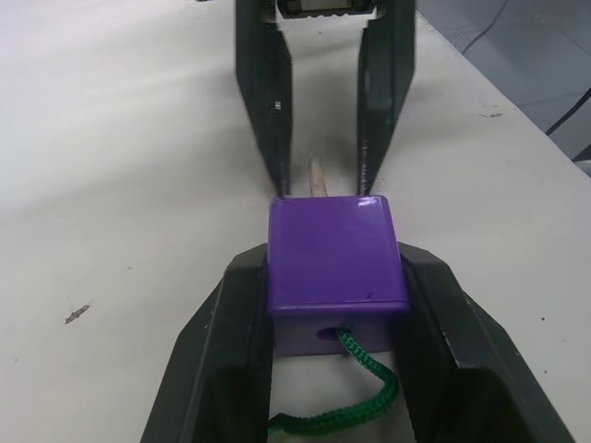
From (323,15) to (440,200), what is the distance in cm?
7.8

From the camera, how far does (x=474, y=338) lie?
0.06 metres

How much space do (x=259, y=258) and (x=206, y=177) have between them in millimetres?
59

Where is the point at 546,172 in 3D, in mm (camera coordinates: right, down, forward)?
(84, -16, 118)

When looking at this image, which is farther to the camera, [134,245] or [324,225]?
[134,245]

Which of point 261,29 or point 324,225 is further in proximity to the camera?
point 261,29

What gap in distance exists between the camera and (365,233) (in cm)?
8.0

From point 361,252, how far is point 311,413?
39 millimetres

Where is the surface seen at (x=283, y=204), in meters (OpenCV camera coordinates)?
(-0.002, -0.004, 0.086)

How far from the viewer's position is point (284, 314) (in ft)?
0.23

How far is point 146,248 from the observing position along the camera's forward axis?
0.12 metres

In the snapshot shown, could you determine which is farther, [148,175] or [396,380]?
[148,175]

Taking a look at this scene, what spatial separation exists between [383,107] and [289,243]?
5.5 centimetres

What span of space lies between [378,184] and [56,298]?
0.11m

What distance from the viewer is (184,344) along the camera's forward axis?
0.07 metres

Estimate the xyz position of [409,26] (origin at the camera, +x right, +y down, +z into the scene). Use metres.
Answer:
(0.035, -0.057, 0.107)

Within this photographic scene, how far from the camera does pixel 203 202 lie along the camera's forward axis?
124 mm

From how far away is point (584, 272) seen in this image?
0.317ft

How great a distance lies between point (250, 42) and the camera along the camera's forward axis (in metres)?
0.11

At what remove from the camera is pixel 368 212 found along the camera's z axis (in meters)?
0.08

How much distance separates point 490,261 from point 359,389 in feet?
0.17
